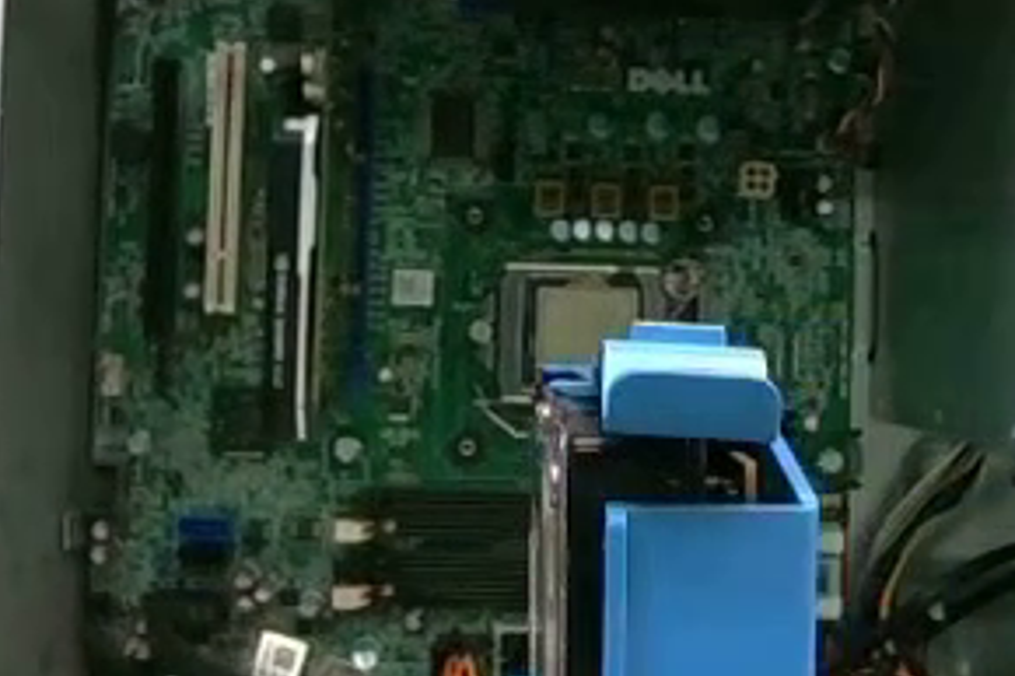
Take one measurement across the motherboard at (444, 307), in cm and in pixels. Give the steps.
Real span ≈ 24.5 cm
Edge pixels: (98, 294), (857, 324)
Apparent span = √((857 − 98)² + (324 − 294)²) = 760 px
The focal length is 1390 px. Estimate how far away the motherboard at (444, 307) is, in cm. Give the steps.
Distance = focal length × real span / apparent span = 1390 × 24.5 / 760 = 44.8 cm
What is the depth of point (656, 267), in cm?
44.9
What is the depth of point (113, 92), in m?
0.45
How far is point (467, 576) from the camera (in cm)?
44.1
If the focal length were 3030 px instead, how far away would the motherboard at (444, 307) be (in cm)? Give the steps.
Distance = focal length × real span / apparent span = 3030 × 24.5 / 760 = 97.7 cm
